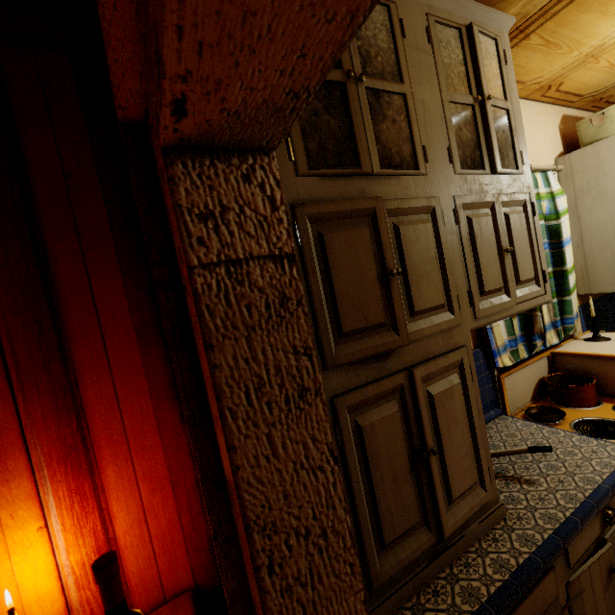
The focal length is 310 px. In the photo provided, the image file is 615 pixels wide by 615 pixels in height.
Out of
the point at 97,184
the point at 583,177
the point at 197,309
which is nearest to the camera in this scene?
the point at 197,309

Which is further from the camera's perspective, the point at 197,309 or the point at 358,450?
the point at 358,450

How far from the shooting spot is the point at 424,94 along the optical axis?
112 centimetres

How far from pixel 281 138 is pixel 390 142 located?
0.59 meters

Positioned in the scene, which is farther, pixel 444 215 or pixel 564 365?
pixel 564 365

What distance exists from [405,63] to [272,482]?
136cm

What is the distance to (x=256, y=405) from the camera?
2.00 ft

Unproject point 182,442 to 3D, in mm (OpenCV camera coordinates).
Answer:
(-475, 511, 1164)

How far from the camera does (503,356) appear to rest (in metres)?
1.94

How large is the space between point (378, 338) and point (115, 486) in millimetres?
1032

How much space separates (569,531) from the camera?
1.08 metres

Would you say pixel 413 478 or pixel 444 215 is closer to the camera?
pixel 413 478

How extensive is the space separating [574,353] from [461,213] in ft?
5.46

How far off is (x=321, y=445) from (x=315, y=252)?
0.51 meters

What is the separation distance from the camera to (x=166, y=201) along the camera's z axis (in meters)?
0.63

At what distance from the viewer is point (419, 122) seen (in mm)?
1104

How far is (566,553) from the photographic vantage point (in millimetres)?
1112

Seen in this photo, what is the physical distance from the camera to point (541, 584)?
1.00 meters

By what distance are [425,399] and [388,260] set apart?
49cm

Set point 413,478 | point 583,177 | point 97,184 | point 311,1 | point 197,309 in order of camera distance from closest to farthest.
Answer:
point 311,1 < point 197,309 < point 413,478 < point 97,184 < point 583,177

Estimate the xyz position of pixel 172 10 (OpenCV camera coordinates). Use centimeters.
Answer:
(-14, -30, 31)

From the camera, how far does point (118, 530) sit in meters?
1.06

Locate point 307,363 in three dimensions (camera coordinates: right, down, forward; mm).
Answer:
(-1, 121, 663)
